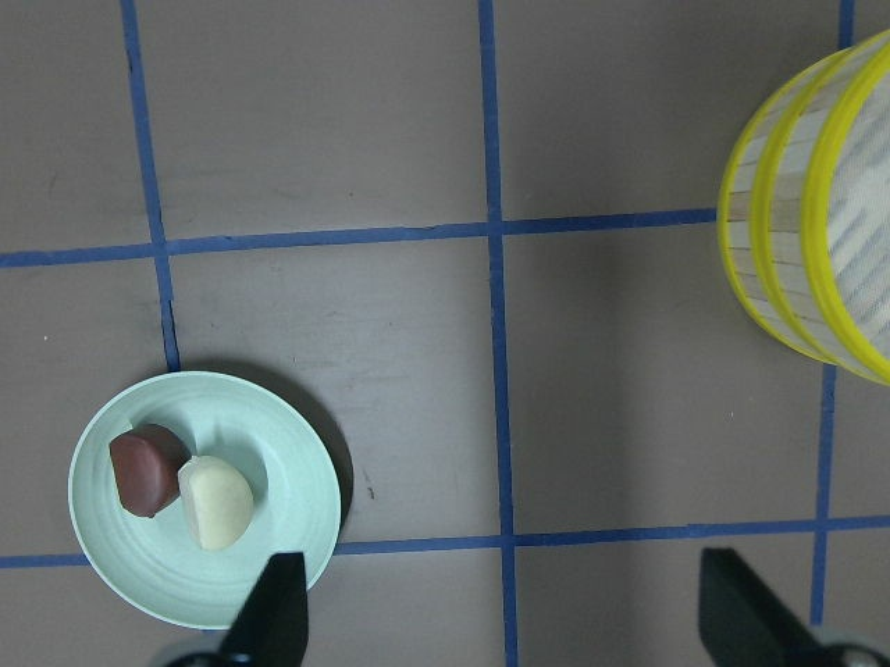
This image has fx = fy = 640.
Would the reddish-brown bun at 143,470 sit on the right once the photo is rotated through 180 degrees?
A) yes
B) no

A

Hooking the cream-white bun at 219,500 and towing it rightward across the picture would take it which way, away from the centre or toward the centre?
A) away from the centre
B) toward the centre

B

A person stands in front of the camera, facing it. Which of their hands, right or left, is nearer to the reddish-brown bun at 143,470?
A) right
B) left

A

Panning which way, right or left, would be sensible if you want the cream-white bun at 219,500 centred in the shot?
A) right
B) left

B

